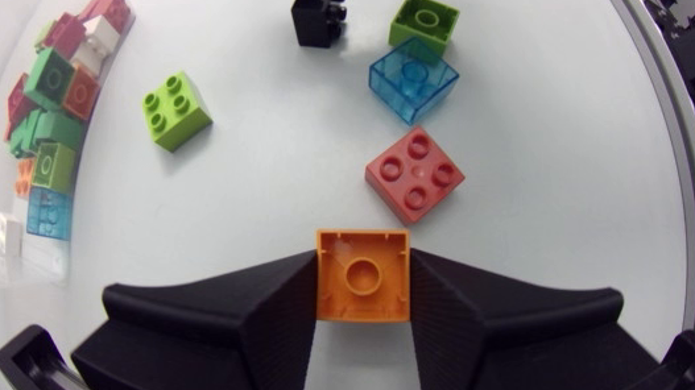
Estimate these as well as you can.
Not the pixel distance, the real one: how far is pixel (148, 323) from the red brick @ (414, 174)? Give it in cm. Tell me briefly. The vector from pixel (148, 323) to the red brick @ (414, 174) has a length of 10.9 cm.
I'd like to know the distance between the green brick @ (426, 23) and pixel (599, 150). Give it in cm. Tell me briefly. The green brick @ (426, 23) and pixel (599, 150) are 13.8 cm apart.
Give the depth of pixel (201, 157) relative to the camera. Give it in cm. Tell me briefly. The camera sees pixel (201, 157) at a depth of 14.7 cm.
How far apart, point to point, are pixel (201, 157) and pixel (447, 237)? Give it in cm. Tell me briefly. Taking depth into account, pixel (201, 157) and pixel (447, 237) are 13.3 cm apart.
